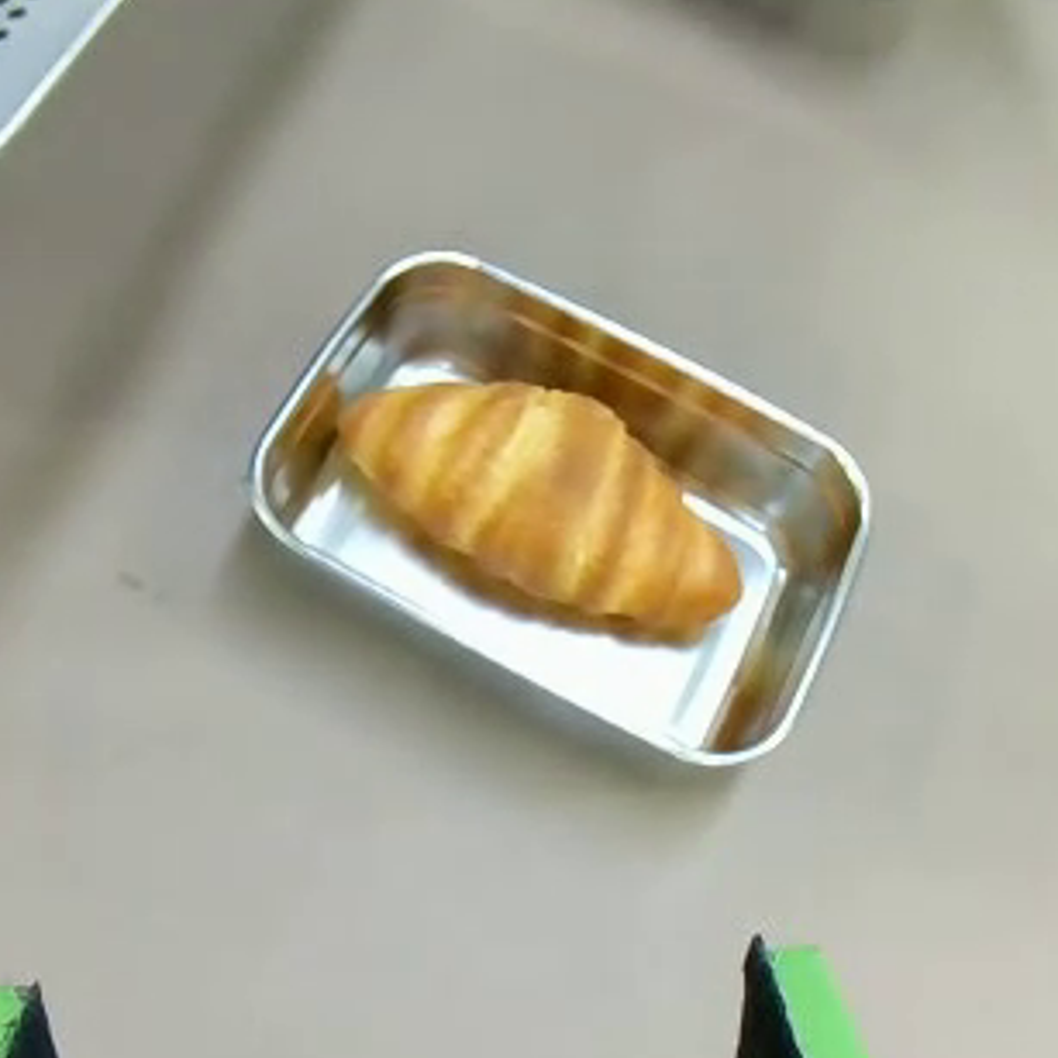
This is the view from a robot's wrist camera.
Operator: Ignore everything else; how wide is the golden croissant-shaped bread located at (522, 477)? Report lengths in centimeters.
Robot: around 6.9 cm
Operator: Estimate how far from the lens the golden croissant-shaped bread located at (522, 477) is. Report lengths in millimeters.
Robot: around 403 mm
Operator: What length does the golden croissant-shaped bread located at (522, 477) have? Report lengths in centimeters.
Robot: around 13.4 cm
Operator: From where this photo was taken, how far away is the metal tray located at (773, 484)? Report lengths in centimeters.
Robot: around 41.8 cm
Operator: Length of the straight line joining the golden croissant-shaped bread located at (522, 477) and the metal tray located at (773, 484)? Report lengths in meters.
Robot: around 0.092 m
